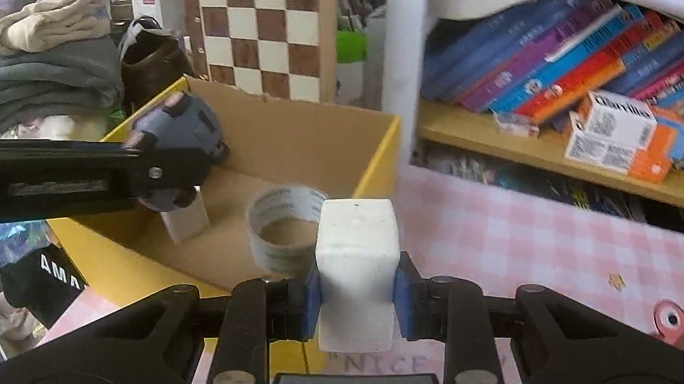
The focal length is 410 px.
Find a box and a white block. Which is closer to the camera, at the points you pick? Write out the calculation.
Box: pixel (339, 151), depth ≈ 40.1 cm
White block: pixel (357, 238), depth ≈ 11.9 cm
Depths: 11.9 < 40.1
Answer: white block
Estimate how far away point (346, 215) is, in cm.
13.1
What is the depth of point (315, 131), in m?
0.40
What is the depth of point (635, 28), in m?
0.39
